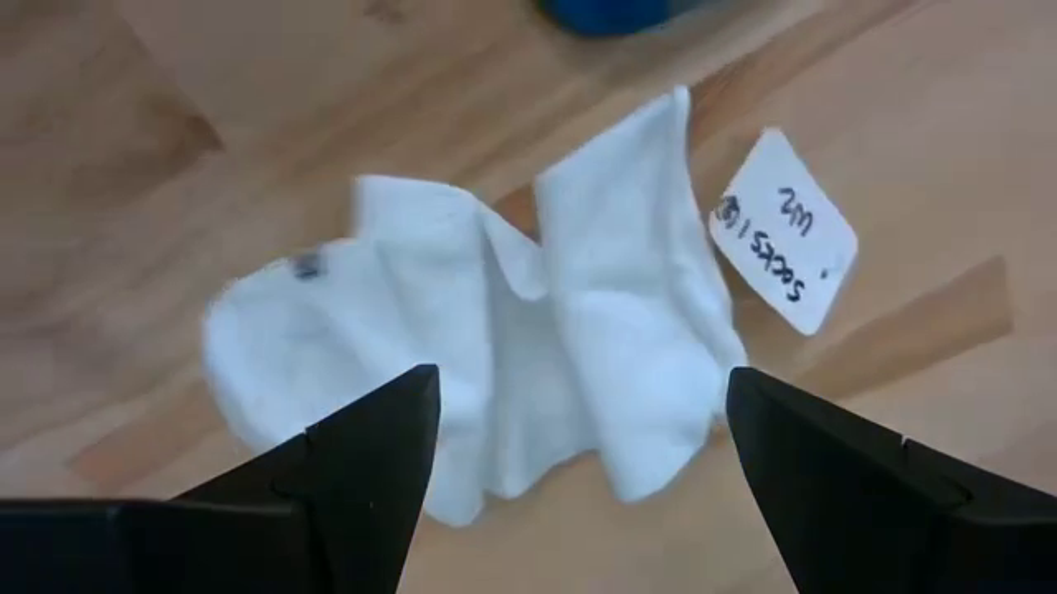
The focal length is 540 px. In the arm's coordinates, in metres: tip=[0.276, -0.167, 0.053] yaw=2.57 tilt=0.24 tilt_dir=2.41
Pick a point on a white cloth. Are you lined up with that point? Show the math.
White cloth: at (573, 330)
Where the gripper would land: (538, 324)
Offset right in the image: about 0.007 m
Offset up in the image: about 0.001 m
Image right, in the arm's axes = (cos(yaw), sin(yaw)) = (cos(2.57), sin(2.57)) = (-0.841, 0.541)
Image up, in the arm's axes = (-sin(yaw), cos(yaw)) = (-0.541, -0.841)
Move = offset right * image right + offset up * image up = 0.007 * (-0.841, 0.541) + 0.001 * (-0.541, -0.841) = (-0.006, 0.003) m
Target = tip + move = (0.276, -0.167) + (-0.006, 0.003) = (0.270, -0.164) m
Distance to move = sqrt((-0.006)^2 + 0.003^2) = 0.007 m
Lined up (within 0.02 m)? 0.007 < 0.02, so yes
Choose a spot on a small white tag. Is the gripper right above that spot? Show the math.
Small white tag: at (780, 230)
Where the gripper would land: (538, 324)
Offset right in the image: about 0.071 m
Offset up in the image: about 0.019 m
Image right, in the arm's axes = (cos(yaw), sin(yaw)) = (cos(2.57), sin(2.57)) = (-0.841, 0.541)
Image up, in the arm's axes = (-sin(yaw), cos(yaw)) = (-0.541, -0.841)
Move = offset right * image right + offset up * image up = 0.071 * (-0.841, 0.541) + 0.019 * (-0.541, -0.841) = (-0.070, 0.022) m
Target = tip + move = (0.276, -0.167) + (-0.070, 0.022) = (0.206, -0.145) m
Distance to move = sqrt((-0.070)^2 + 0.022^2) = 0.073 m
Lined up (within 0.02 m)? 0.073 >= 0.02, so no
